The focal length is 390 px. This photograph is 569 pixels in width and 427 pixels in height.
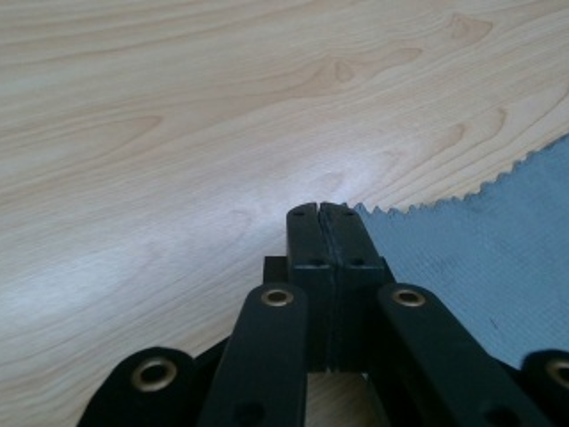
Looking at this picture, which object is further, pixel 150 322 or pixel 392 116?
pixel 392 116

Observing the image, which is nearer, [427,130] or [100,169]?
[100,169]

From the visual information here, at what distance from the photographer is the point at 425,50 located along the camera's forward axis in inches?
9.47

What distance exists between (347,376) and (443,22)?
0.232 metres

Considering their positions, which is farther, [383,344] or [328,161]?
[328,161]

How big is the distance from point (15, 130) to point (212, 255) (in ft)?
0.351

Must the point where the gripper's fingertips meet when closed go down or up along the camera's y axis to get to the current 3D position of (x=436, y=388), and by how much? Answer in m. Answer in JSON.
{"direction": "down", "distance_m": 0.016}

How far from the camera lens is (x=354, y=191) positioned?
0.618 feet

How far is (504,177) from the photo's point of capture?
0.681 ft

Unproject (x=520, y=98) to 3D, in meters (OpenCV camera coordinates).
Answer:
(0.144, -0.070, 0.236)

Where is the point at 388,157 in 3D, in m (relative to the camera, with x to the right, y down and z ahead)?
(0.054, -0.029, 0.200)

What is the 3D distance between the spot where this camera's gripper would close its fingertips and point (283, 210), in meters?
0.065

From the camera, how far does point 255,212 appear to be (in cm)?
17.5

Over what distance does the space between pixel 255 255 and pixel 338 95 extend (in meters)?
0.104

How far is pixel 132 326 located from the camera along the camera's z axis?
0.480 feet

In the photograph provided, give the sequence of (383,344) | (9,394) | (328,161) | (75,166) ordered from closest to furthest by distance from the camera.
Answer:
(383,344)
(9,394)
(75,166)
(328,161)

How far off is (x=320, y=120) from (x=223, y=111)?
0.167ft

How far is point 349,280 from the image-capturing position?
0.082 metres

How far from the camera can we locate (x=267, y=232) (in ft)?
0.564

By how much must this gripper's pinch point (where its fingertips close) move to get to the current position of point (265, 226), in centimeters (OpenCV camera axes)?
(-1.7, -0.2, 5.9)

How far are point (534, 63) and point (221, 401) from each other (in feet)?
0.961

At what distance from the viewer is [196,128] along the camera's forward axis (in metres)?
0.188

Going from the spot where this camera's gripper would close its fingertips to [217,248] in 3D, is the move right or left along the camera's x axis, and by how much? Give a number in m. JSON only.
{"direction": "left", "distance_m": 0.037}

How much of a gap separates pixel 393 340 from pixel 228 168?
5.17 inches

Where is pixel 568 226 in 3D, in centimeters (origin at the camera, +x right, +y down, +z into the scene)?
(14.6, 0.7, 19.9)

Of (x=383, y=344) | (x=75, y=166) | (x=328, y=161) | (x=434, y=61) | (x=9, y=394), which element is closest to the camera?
(x=383, y=344)

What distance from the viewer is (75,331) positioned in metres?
0.142
